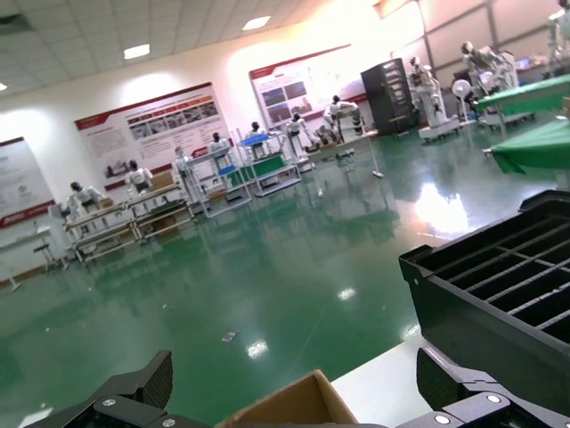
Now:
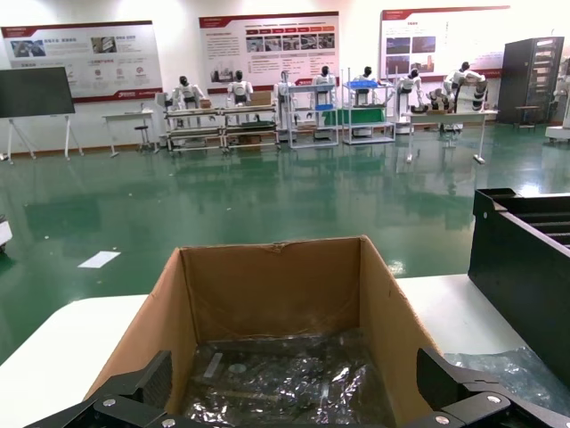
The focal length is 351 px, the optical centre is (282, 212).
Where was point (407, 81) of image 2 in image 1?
[293, 125]
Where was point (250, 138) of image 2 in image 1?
[164, 221]
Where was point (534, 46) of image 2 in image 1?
[383, 70]
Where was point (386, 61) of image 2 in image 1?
[268, 113]
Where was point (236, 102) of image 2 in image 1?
[138, 190]
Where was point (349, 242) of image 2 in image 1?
[307, 382]
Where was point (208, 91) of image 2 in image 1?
[106, 188]
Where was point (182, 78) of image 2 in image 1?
[73, 184]
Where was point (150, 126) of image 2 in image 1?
[51, 243]
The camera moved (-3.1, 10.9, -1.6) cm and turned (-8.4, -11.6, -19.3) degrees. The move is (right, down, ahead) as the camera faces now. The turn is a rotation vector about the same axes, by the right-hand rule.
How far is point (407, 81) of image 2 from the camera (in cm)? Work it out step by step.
Match in image 1: (293, 125)
Lens distortion: small
With the camera's turn undone = (293, 125) rotated by (8.4, 11.6, 19.3) degrees = (407, 86)
Parallax in y = 86 − 81 = 5 px, too small to triangulate
Estimated depth ≈ 588.4 cm
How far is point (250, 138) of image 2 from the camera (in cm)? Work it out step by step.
Match in image 1: (164, 221)
Lens distortion: small
With the camera's turn undone = (164, 221) rotated by (8.4, 11.6, 19.3) degrees = (249, 144)
Parallax in y = 144 − 138 = 6 px, too small to triangulate
Estimated depth ≈ 634.1 cm
